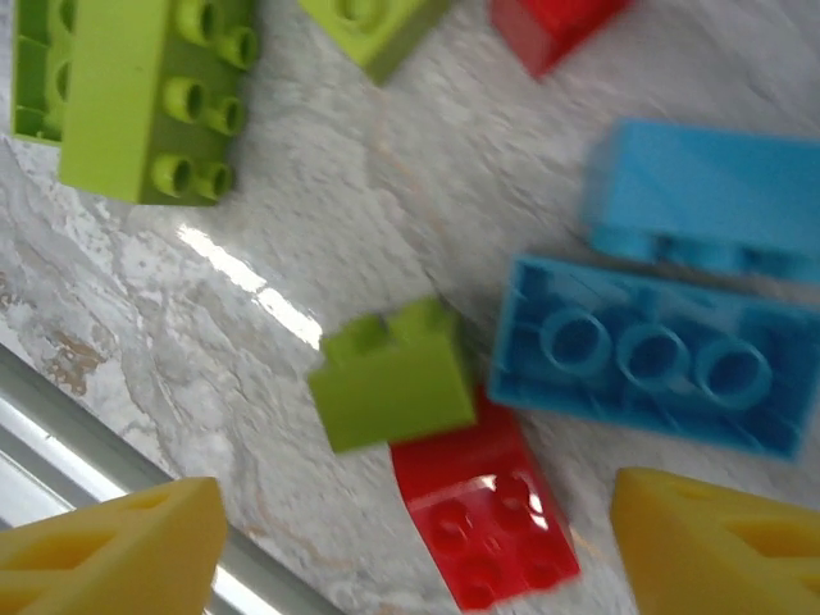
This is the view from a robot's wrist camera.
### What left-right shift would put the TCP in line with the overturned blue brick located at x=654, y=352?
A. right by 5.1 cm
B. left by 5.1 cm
A. right by 5.1 cm

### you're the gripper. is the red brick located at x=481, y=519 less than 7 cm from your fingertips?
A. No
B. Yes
B. Yes

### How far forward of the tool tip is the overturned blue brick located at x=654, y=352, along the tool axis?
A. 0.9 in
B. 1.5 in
A. 0.9 in

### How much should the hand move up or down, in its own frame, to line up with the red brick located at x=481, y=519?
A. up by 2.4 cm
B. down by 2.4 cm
B. down by 2.4 cm

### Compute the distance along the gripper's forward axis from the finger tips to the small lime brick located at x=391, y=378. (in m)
0.016 m

